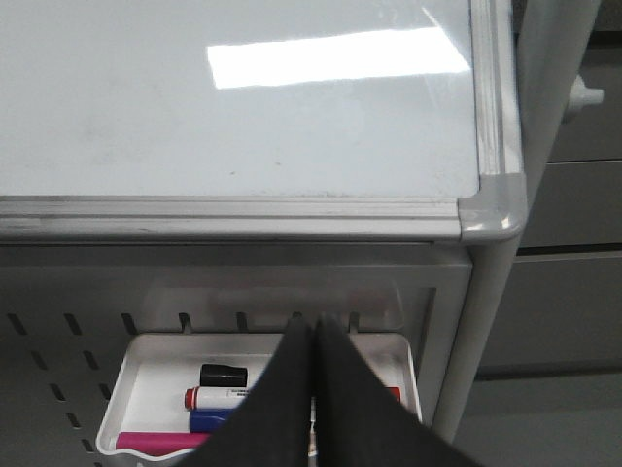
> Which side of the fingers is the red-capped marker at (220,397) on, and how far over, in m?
left by 0.06
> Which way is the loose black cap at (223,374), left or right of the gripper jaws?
left
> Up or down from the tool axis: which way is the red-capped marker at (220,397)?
down
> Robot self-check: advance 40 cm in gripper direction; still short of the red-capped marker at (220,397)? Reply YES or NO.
NO.
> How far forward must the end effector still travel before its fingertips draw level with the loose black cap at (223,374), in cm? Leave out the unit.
18
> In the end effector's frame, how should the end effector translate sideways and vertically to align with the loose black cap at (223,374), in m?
left by 0.06 / down by 0.15
